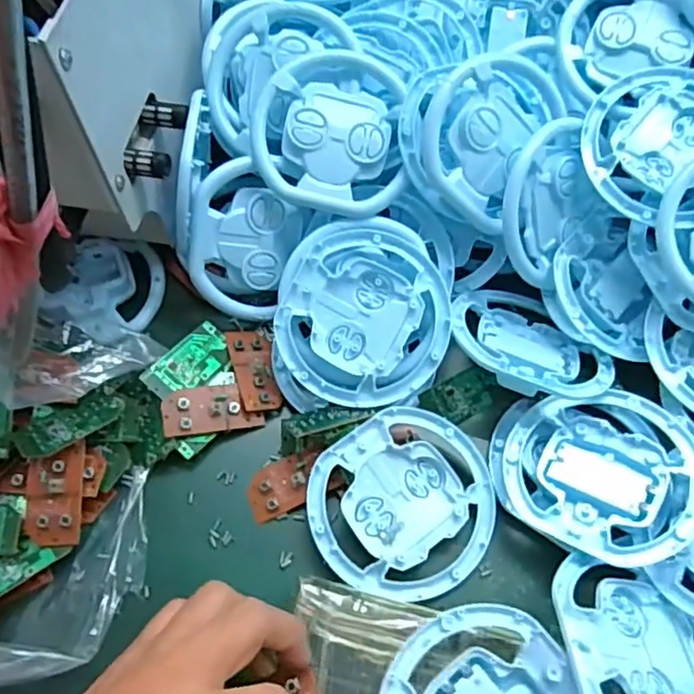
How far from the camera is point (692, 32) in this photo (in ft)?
1.343

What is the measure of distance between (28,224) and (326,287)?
8.02 inches

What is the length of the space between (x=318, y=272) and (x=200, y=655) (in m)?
0.221

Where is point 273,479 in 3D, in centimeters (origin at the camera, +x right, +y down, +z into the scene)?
(-4.4, 7.9, 38.6)

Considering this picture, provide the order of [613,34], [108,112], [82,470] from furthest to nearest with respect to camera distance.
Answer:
[613,34], [82,470], [108,112]

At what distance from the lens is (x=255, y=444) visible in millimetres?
401

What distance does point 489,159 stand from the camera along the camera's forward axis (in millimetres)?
393

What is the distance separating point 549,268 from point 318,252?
14.8 cm

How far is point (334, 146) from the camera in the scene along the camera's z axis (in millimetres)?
398

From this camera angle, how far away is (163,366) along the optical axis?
40.1 centimetres

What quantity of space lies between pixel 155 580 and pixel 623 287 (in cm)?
33.8

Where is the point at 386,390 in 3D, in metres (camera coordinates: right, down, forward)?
(0.024, 0.026, 0.390)

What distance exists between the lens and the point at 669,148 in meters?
0.392

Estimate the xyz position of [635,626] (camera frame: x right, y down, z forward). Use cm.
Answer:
(14.8, 14.3, 32.9)

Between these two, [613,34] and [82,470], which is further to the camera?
[613,34]

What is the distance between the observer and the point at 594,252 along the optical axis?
1.403 feet

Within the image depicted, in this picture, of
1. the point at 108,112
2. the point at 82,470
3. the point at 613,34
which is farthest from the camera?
the point at 613,34

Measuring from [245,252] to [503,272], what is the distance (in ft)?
0.561

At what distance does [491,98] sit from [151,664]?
35.0 cm

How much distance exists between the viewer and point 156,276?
456 mm

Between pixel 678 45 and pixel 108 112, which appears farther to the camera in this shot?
pixel 678 45

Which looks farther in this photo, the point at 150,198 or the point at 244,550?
the point at 150,198

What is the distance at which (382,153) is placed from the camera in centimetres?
40.2
